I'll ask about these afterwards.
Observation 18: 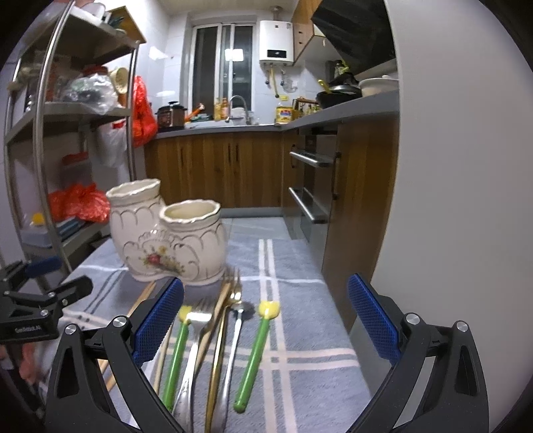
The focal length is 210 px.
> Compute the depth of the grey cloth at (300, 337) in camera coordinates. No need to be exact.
18 cm or so.
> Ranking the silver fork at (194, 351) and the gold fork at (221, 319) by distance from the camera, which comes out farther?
The gold fork is more distant.
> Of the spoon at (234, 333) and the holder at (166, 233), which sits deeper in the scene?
The holder is the more distant one.
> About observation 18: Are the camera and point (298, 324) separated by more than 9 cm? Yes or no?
Yes.
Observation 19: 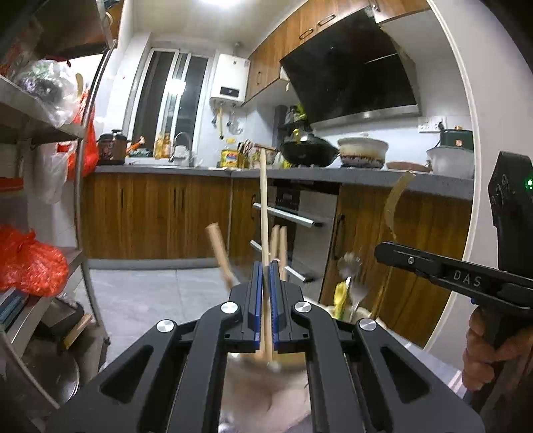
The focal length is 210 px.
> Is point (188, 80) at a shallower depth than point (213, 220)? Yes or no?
No.
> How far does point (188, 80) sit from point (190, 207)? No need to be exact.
I get 153 cm.
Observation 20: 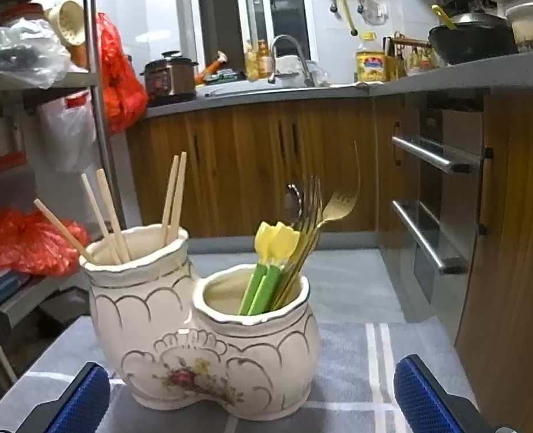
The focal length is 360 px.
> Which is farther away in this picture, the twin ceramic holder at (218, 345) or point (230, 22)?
Point (230, 22) lies farther out.
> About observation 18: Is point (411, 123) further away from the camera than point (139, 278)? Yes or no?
No.
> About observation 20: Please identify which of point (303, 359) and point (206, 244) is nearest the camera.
Point (303, 359) is closest.
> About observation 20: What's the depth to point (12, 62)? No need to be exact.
Roughly 51 cm.
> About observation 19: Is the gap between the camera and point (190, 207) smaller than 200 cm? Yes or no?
Yes.
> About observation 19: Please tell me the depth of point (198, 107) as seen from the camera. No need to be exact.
191 cm from the camera.
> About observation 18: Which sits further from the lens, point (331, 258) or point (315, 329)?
Point (331, 258) sits farther back.
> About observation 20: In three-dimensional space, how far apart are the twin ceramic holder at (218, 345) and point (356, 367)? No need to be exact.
Somewhere around 14 cm.
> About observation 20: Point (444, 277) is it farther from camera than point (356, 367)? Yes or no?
Yes.
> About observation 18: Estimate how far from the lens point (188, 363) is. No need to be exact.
14 cm or so.
